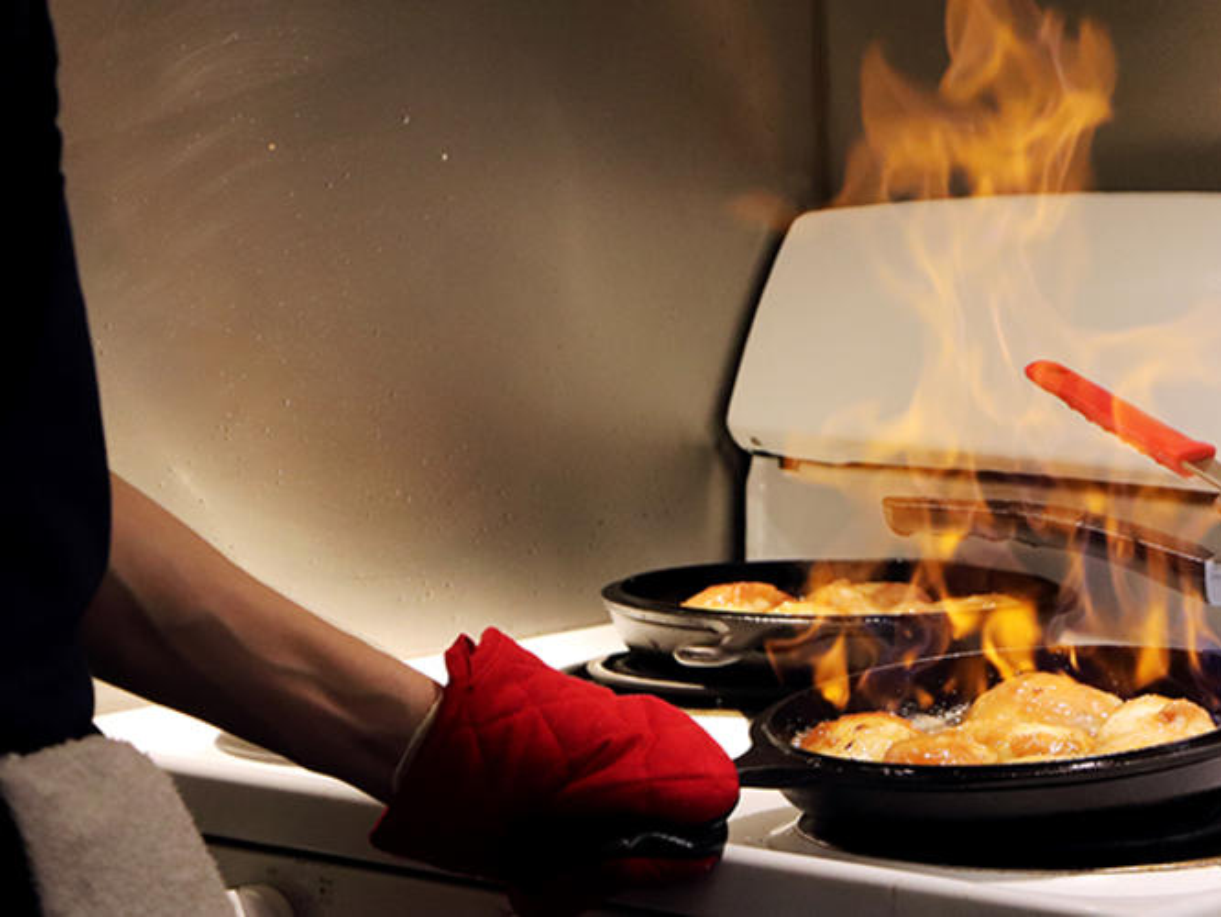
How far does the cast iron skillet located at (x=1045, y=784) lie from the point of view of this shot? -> I'd say 125.1 centimeters.
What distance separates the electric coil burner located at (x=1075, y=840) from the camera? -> I'd estimate 128.2 centimeters.
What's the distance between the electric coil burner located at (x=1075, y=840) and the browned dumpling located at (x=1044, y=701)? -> Close to 15.8 centimeters.
